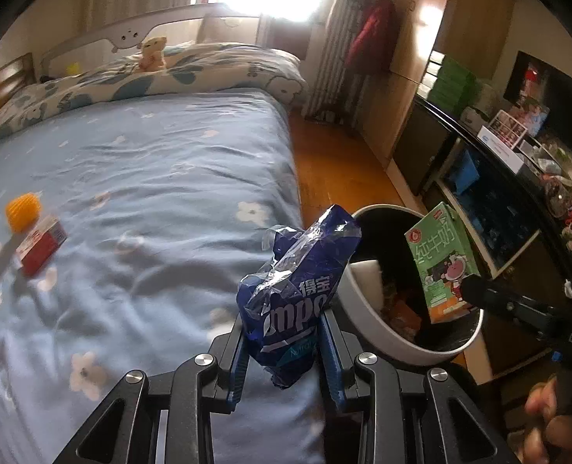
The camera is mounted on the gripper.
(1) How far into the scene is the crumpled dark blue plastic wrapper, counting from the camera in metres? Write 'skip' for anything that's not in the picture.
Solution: 0.095
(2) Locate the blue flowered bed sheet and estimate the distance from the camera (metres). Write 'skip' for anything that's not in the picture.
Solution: column 146, row 174, 0.352m
